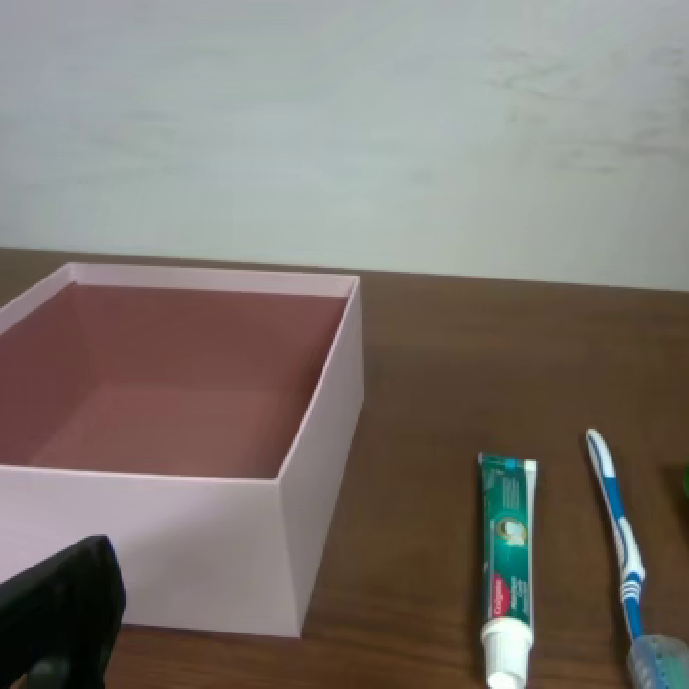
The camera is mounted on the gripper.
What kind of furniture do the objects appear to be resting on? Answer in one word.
Table
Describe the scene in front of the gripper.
An open, empty box sits on the left of a brown wooden surface, with a Colgate toothpaste tube and a toothbrush lying to its right. A pale wall is behind them, and part of a black gripper shows in the lower left corner.
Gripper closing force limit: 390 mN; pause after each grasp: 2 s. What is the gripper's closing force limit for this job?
The closing force limit is 390 mN.
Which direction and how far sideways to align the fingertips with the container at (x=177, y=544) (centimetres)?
Compared with the fingertips, the container at (x=177, y=544) sits off to the side by 9.8 centimetres left.
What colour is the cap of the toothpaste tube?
The cap of the toothpaste tube is white.
